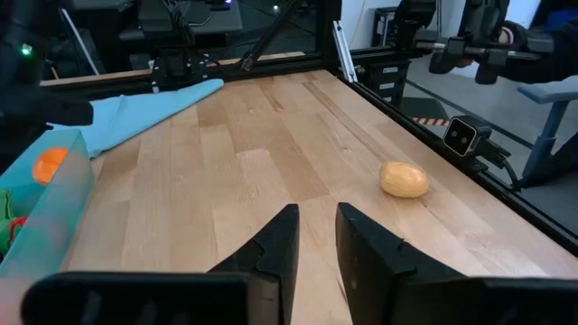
From the fingertips, the distance to the tan potato-like toy @ column 404, row 181 comes to twenty-six centimetres.
